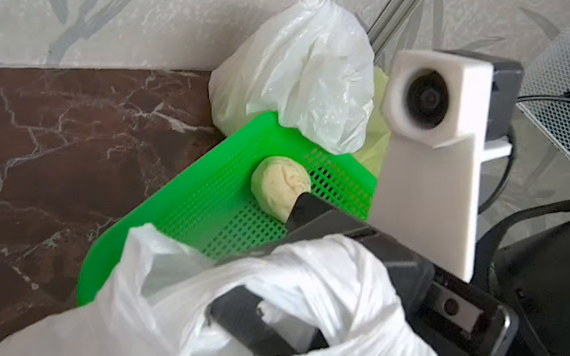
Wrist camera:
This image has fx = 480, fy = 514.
The 3D distance between the spot at column 341, row 237 and the spot at column 76, row 26 comes to 53.0 cm.
Between the spot at column 7, row 117 and the spot at column 45, row 55, the more distant from the lens is the spot at column 45, row 55.
Looking through the camera, the spot at column 544, row 171 is about 81.9 cm away.
Measured point to point, the spot at column 45, row 55 and the spot at column 7, row 117 are 12.9 cm apart.
Measured from the camera, the closer of the spot at column 76, row 26 and the spot at column 305, row 332 is the spot at column 305, row 332.
